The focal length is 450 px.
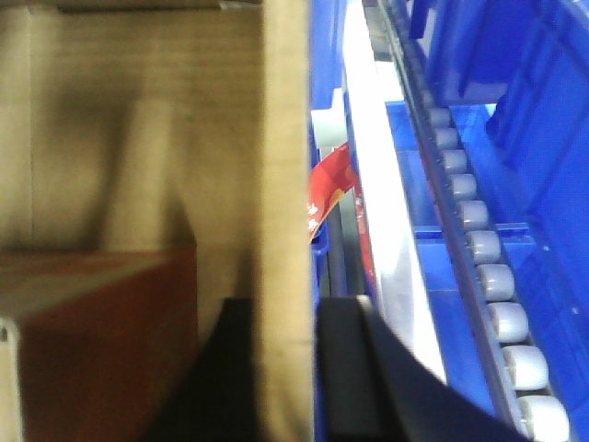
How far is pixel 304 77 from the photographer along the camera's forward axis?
0.108 meters

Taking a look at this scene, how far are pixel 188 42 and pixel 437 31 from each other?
1.037 feet

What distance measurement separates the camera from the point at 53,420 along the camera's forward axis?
13.3 cm

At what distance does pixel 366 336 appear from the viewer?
93 millimetres

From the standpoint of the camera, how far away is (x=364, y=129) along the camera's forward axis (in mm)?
445

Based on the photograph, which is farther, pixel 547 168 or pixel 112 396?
pixel 547 168

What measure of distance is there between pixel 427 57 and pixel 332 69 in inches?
4.29

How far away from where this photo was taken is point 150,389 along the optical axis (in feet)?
0.693

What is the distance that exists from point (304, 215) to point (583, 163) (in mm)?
301

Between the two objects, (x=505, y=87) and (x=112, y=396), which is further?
(x=505, y=87)

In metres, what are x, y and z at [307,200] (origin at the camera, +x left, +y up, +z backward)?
(-0.003, 0.002, -0.102)

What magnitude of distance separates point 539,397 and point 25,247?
36.0 cm

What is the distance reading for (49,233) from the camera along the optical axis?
0.268m

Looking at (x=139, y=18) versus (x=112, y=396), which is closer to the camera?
(x=112, y=396)

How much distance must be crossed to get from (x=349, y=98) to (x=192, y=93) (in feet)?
0.795

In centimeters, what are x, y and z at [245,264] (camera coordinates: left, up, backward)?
(2.9, -3.3, -26.5)

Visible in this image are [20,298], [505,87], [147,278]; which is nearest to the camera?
[20,298]

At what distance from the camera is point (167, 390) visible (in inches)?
9.07

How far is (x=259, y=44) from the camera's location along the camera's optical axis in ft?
0.950

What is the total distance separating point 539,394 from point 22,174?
38.3 cm

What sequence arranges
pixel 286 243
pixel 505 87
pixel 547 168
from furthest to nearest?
pixel 505 87 > pixel 547 168 > pixel 286 243

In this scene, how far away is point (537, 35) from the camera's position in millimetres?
398

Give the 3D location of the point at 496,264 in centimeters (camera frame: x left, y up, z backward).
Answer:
(-17.8, -5.0, -40.2)
